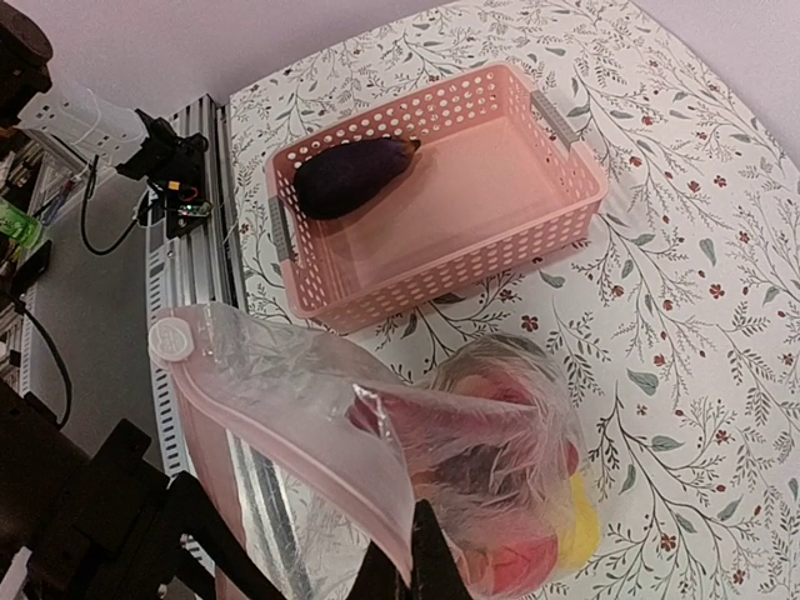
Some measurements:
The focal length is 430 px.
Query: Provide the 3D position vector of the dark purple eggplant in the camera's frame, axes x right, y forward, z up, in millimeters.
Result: [-57, 421, 124]
